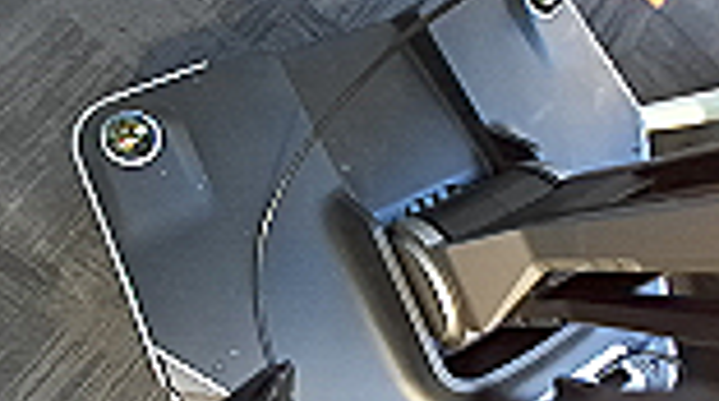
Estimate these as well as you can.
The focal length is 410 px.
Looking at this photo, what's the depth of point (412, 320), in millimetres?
About 385 millimetres.
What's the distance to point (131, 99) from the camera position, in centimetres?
About 41.4 centimetres.
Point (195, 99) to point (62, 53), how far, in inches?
About 15.1 inches.
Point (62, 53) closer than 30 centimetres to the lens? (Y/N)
N.
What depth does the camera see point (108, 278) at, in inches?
About 24.1 inches.
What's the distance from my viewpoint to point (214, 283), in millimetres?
About 392 millimetres.
